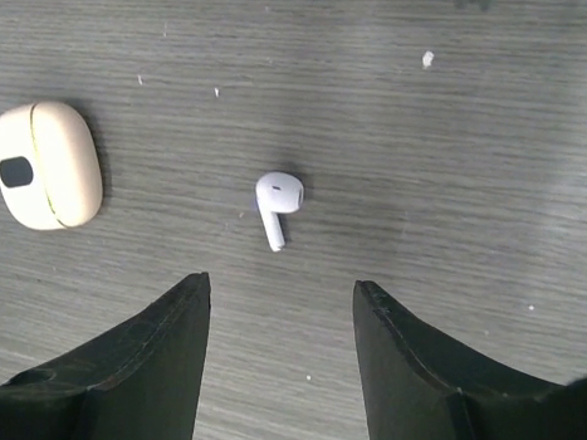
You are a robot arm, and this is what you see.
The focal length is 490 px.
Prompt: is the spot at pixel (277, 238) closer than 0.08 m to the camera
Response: no

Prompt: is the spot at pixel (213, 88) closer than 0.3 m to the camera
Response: yes

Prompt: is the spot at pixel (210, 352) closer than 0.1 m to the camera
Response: no

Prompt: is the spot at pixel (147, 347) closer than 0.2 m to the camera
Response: yes

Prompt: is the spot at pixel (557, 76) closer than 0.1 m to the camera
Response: no

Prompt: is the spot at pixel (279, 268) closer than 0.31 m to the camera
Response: yes

